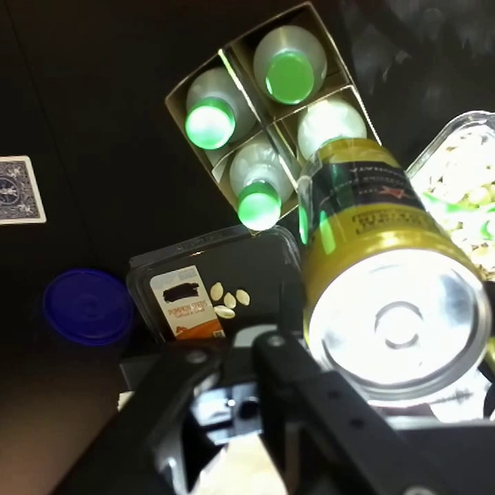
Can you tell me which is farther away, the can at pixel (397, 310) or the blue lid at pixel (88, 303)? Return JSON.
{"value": "blue lid"}
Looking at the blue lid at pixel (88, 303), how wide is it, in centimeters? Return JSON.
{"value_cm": 9.2}
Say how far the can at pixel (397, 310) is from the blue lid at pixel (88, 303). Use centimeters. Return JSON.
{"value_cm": 44.1}
